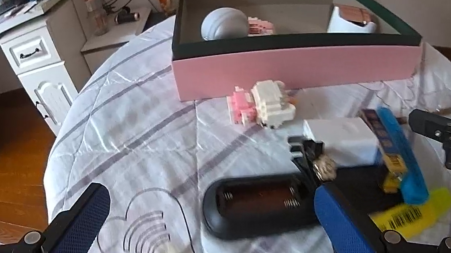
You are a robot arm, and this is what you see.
Question: Suppose the lens faces north horizontally: is the white holder located at (350, 25) more to the east or west of the image centre?
Answer: east

Question: A curtain drawn sideways across the camera's view hides the pink-and-white brick toy located at (263, 107) sooner than the white power adapter located at (340, 139). Was it drawn from the left or right?
Answer: left

Question: Picture a shutter sliding down over the image from the top. Which gets covered first: the white power adapter located at (340, 139) or the grey ball located at (221, 29)?
Answer: the grey ball

